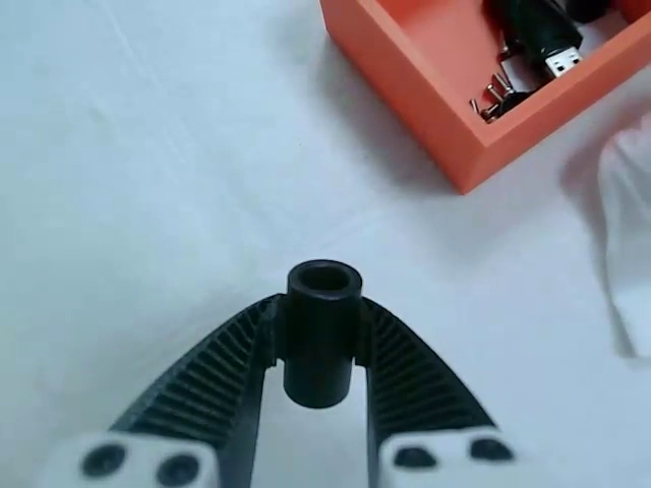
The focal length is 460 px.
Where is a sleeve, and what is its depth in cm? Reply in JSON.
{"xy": [322, 350], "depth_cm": 12.3}
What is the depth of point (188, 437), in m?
0.081
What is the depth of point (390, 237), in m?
0.191
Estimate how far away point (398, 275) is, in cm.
18.8
